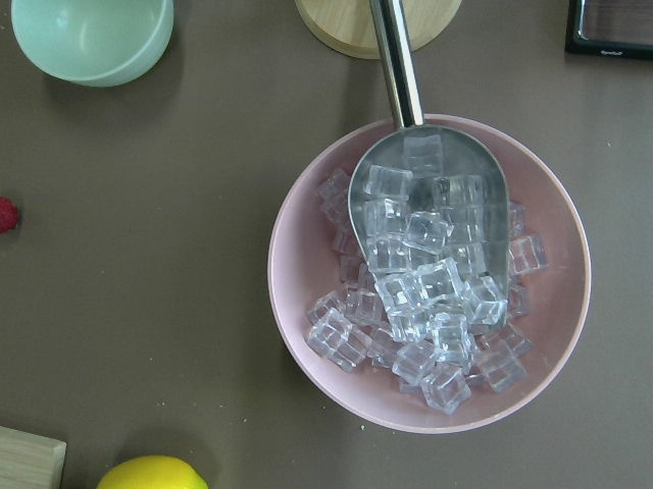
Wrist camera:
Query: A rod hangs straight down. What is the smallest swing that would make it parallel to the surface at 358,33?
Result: 88 degrees
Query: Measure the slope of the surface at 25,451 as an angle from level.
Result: 4 degrees
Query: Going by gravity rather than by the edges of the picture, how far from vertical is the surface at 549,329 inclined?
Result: 11 degrees
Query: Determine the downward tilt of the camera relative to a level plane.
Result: 82 degrees
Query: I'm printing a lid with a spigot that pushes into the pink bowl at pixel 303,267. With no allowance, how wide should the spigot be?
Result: 7 in
